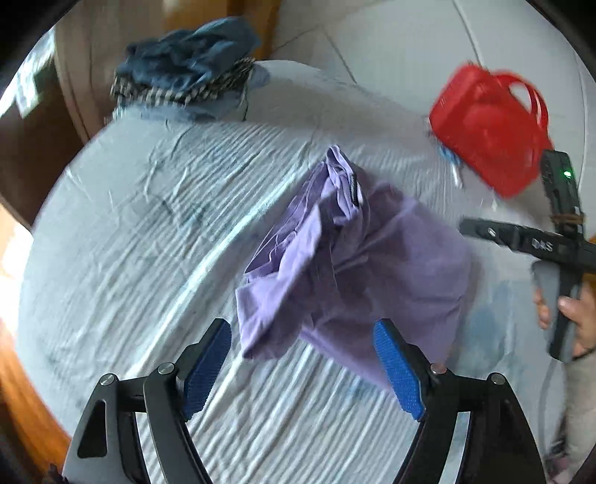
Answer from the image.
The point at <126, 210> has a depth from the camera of 25 cm.
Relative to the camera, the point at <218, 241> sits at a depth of 25 cm.
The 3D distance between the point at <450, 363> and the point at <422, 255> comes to 16 cm.
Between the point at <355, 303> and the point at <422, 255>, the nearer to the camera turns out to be the point at <355, 303>.
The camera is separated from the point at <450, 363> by 25 cm.
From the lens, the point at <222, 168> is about 29 cm away.
